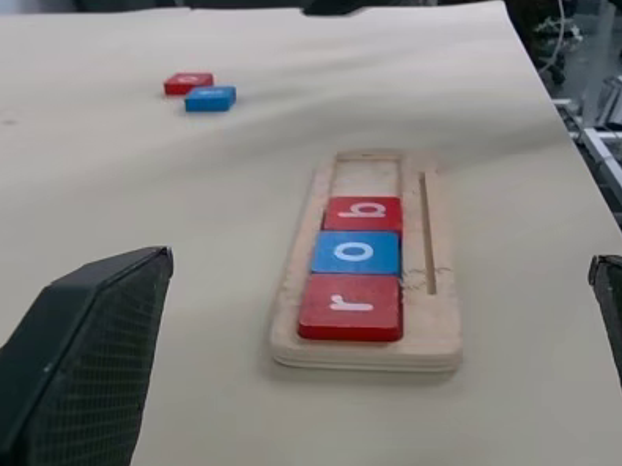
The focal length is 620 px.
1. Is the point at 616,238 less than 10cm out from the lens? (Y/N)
N
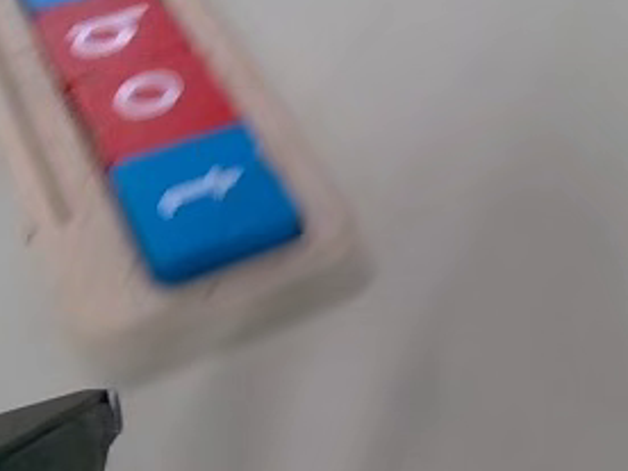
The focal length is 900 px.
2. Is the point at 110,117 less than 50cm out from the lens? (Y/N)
Y
